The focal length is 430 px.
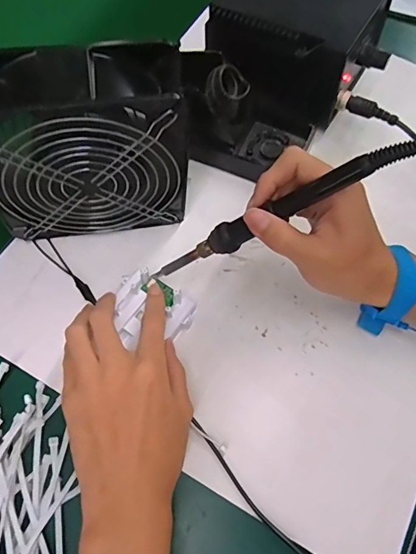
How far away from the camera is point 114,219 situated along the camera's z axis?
1.206 feet

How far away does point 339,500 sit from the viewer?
30.7cm

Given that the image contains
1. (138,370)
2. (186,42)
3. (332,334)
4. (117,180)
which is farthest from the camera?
(186,42)

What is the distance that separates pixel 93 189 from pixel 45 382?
0.155 meters

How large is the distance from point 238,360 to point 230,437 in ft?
0.200

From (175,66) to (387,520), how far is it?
34.2 cm

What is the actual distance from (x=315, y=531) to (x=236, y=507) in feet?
0.182

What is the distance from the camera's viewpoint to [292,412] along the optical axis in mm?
338

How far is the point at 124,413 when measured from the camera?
0.901 ft

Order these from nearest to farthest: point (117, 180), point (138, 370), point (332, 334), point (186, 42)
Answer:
point (138, 370) < point (117, 180) < point (332, 334) < point (186, 42)

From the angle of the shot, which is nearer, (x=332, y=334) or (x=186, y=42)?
(x=332, y=334)

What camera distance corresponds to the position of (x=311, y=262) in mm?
294

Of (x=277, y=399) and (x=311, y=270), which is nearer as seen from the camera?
(x=311, y=270)

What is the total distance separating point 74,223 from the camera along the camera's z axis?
0.368 metres

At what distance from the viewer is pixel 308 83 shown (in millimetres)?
414

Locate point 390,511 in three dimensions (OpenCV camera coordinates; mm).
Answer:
(128, 164, 302)

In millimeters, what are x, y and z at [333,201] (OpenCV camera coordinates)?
(81, -48, 285)

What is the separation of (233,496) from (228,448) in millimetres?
33

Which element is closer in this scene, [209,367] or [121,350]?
[121,350]

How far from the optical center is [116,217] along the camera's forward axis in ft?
1.198

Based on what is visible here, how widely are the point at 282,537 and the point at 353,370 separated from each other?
0.136 m

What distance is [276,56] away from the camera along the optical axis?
40.7 centimetres

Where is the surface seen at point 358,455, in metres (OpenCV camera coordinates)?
(0.112, 0.133, 0.323)
